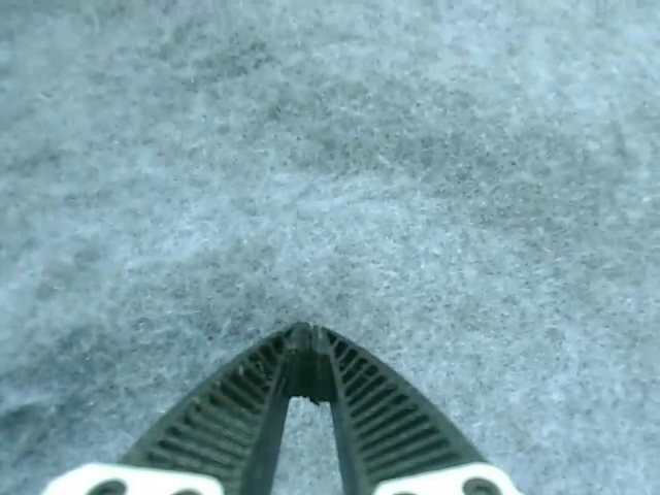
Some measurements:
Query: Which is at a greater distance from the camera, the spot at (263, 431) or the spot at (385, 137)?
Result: the spot at (385, 137)
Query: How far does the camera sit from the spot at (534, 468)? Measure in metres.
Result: 0.144 meters
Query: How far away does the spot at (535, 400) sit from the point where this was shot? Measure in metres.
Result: 0.149 meters
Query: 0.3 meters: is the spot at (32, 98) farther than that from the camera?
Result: no
